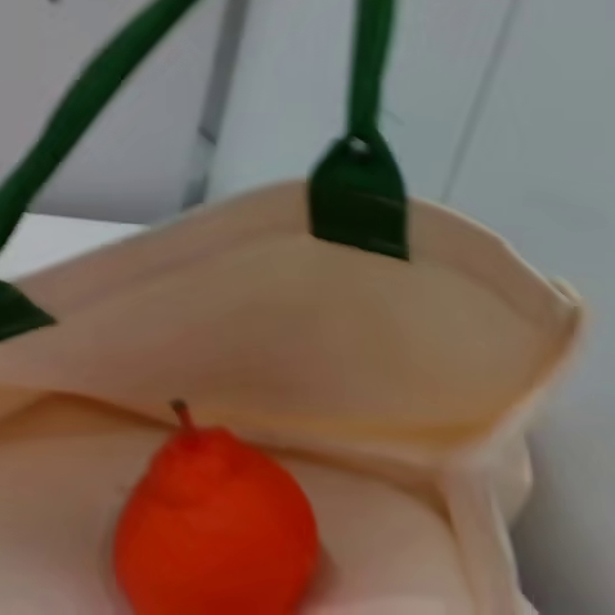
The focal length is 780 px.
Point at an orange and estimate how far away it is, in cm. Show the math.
Pixel: (215, 538)
Edges: (131, 495), (309, 580)
Size in pixels = √((309 − 131)² + (580 − 495)²) = 197 px
Actual size ≈ 8.2 cm
Distance = focal length × actual size / size in pixels = 780 × 8.2 / 197 = 32.5 cm
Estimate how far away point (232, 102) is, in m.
0.810
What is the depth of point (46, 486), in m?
0.376
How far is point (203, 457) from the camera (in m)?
0.320
